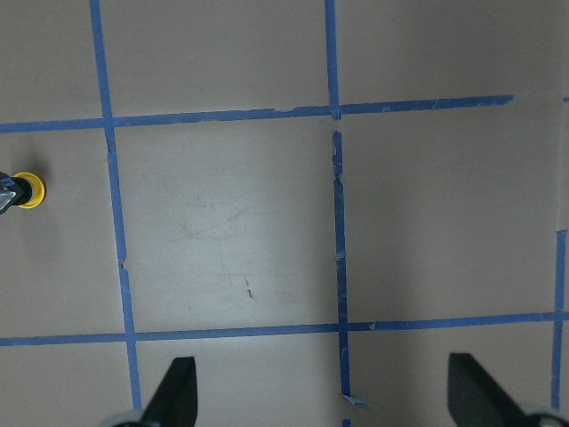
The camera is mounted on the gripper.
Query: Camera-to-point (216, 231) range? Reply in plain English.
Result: 18 inches, roughly.
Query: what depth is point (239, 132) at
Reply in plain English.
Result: I'd estimate 17 inches.
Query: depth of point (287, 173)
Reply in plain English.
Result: Point (287, 173) sits about 17 inches away.
